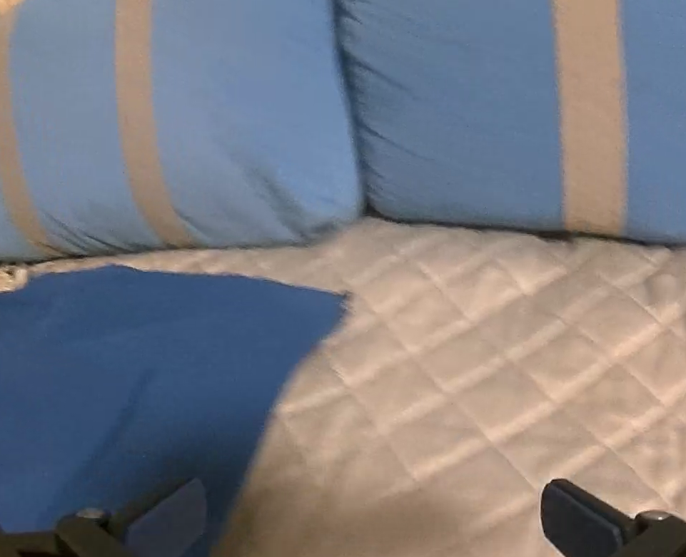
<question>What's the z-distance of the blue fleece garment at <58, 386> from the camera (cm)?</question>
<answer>31.5 cm</answer>
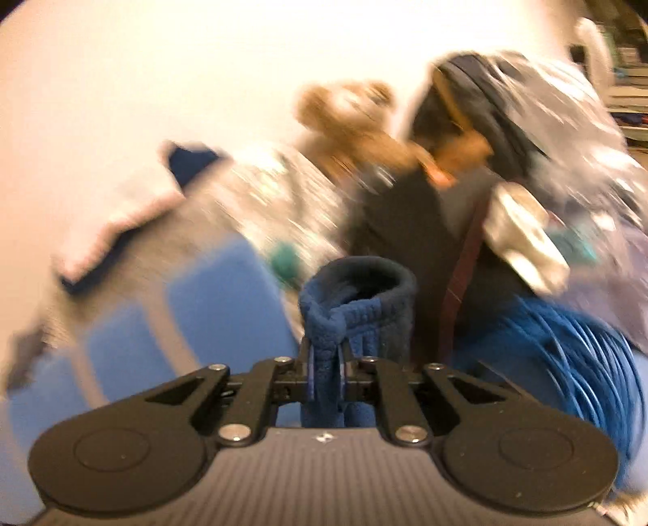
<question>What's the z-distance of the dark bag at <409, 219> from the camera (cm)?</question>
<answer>40.3 cm</answer>
